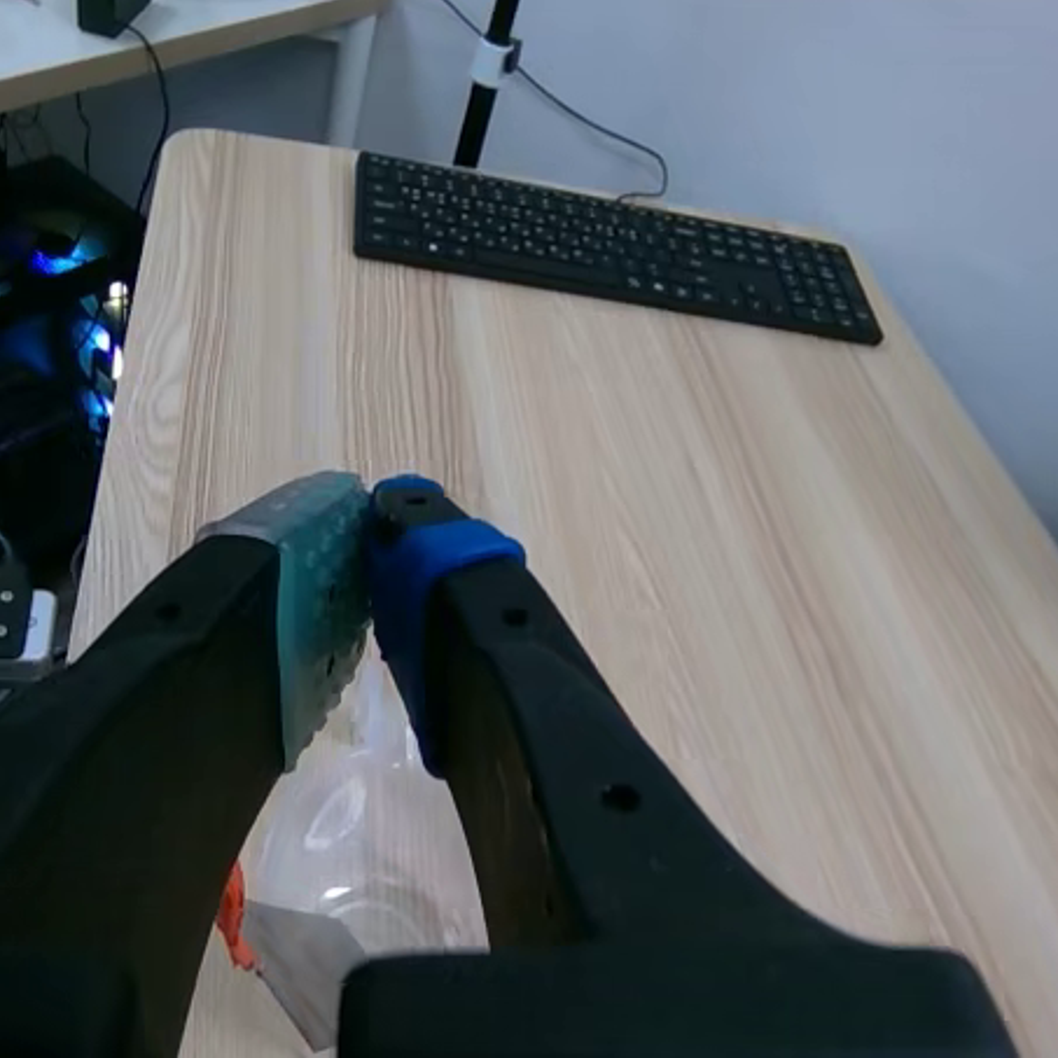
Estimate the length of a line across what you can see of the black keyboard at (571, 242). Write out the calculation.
Actual span ~ 40.1 cm
Edge pixels: (357, 204), (863, 294)
Span in the image = sqrt((863 - 357)**2 + (294 - 204)**2) = 514 px
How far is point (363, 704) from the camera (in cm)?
39.9
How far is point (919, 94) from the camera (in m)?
0.712
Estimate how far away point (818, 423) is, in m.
0.618
